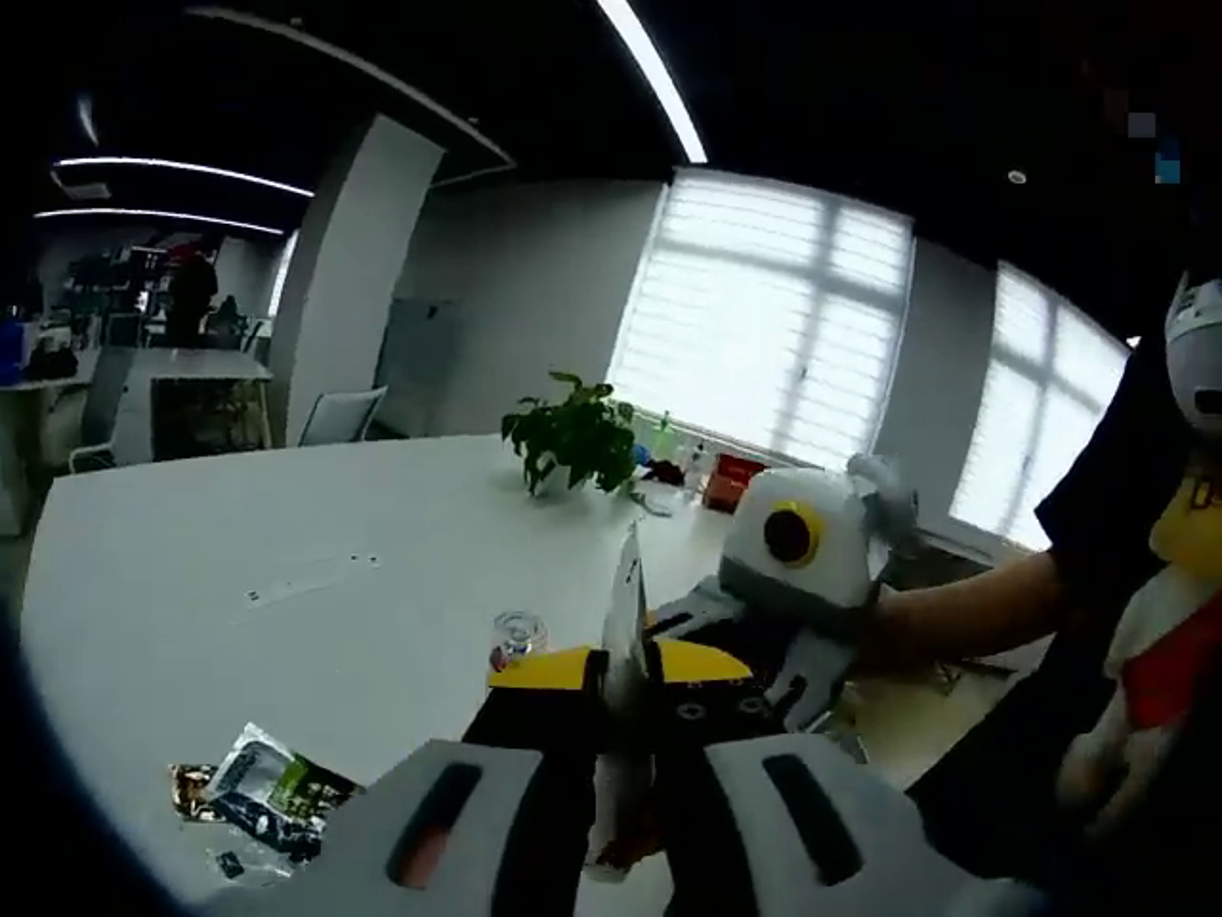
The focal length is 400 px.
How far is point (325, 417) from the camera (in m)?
0.988
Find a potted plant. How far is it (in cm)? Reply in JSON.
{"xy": [575, 440], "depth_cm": 100.4}
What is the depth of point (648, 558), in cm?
89.9
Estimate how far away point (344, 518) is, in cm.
64.6
